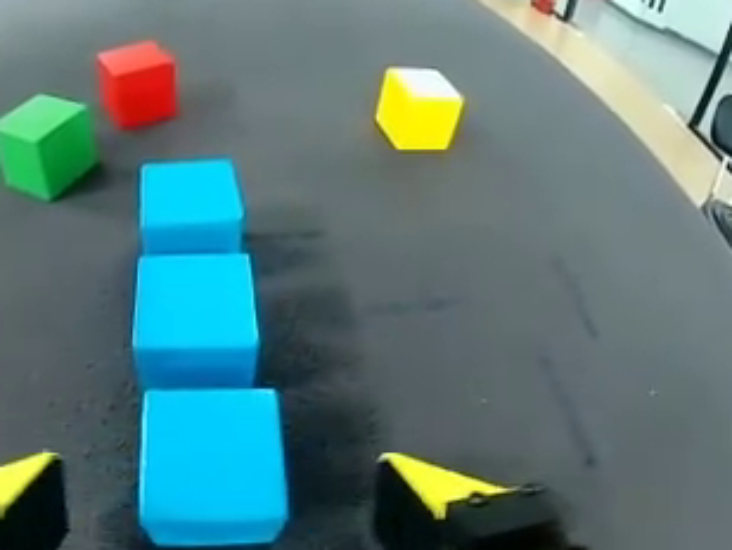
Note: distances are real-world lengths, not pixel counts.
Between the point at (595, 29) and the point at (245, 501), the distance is 4742 mm.
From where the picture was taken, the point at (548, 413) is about 158 mm away.
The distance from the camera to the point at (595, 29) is 3719 mm.
